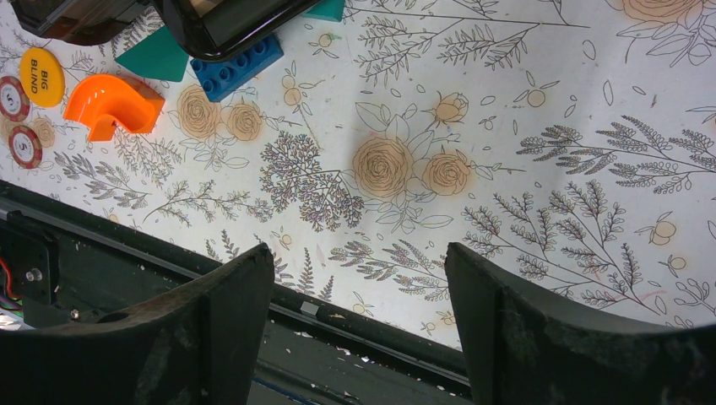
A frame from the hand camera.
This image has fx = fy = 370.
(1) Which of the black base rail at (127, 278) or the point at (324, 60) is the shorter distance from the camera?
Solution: point at (324, 60)
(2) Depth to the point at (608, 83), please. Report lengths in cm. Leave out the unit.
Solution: 19.0
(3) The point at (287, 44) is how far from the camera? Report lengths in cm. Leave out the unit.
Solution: 24.0
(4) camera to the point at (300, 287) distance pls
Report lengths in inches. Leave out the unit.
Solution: 10.9
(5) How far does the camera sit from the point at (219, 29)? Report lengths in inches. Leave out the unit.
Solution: 8.3
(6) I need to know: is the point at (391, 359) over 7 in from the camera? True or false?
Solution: true
